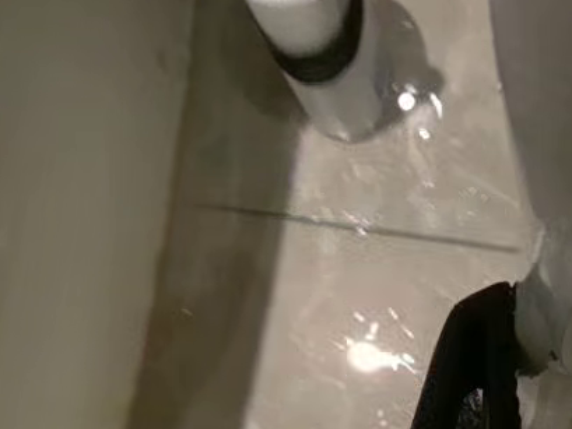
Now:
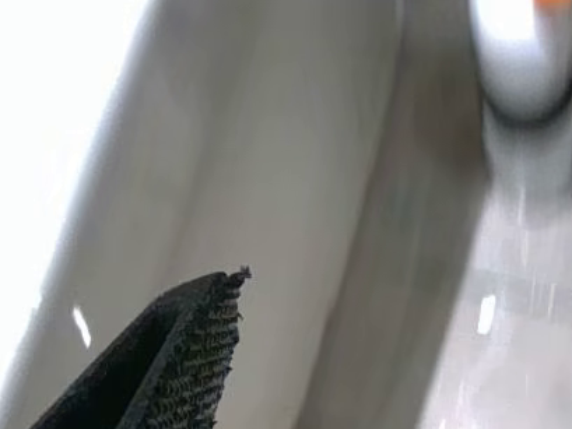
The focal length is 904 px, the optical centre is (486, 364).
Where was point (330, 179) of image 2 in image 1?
[138, 132]
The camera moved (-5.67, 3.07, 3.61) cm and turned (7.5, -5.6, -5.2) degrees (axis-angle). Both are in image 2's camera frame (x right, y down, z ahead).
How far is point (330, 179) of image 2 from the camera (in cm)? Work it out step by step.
In image 1: (138, 132)
Lens distortion: small
Corrected for the turn = (138, 132) rotated by (-7.5, 5.6, 5.2) degrees = (259, 235)
Parallax in x = 259 - 330 = -71 px
Pixels from centre = 259 - 486 = -227 px
Depth = (focal length * move right - pixels from centre * move ahead) / parallax = (904 * (-5.67) - (-227) * 3.61) / (-71) = (-5125.68 - (-819.47)) / (-71) = -4306.21 / (-71) = 60.7 cm
